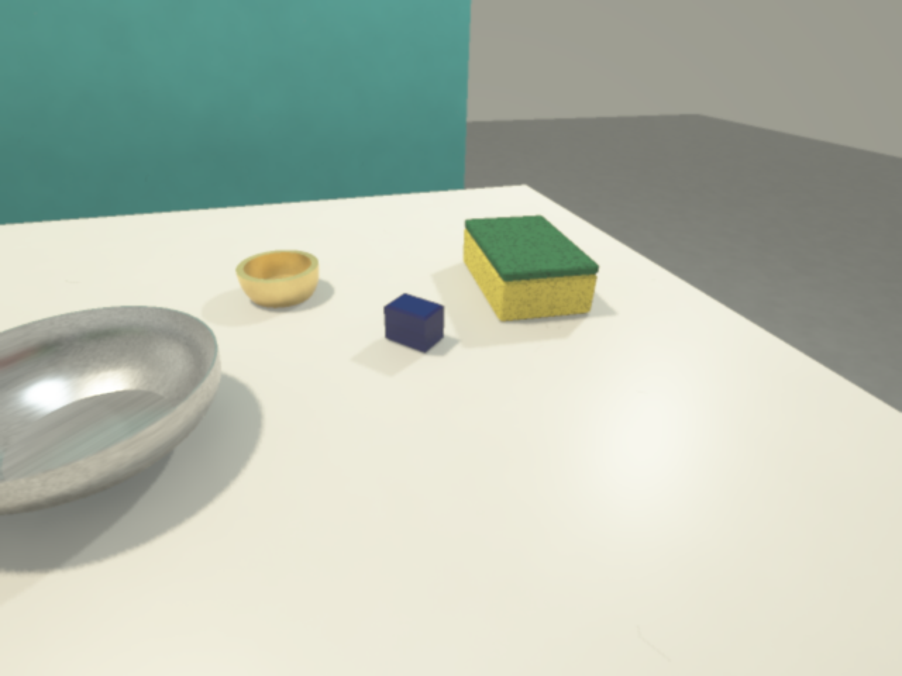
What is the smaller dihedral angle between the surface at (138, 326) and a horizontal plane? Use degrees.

76 degrees

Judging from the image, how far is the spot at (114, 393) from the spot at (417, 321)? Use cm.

15.0 centimeters

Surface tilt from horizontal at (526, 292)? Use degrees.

90 degrees

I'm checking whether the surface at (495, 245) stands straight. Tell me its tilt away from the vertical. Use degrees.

89 degrees

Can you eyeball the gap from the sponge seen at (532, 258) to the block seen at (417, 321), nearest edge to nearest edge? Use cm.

4.0 centimeters

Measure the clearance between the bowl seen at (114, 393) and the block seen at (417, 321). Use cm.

8.7 centimeters

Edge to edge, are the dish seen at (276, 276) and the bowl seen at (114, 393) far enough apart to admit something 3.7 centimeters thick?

yes

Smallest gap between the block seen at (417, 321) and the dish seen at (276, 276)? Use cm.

6.7 centimeters

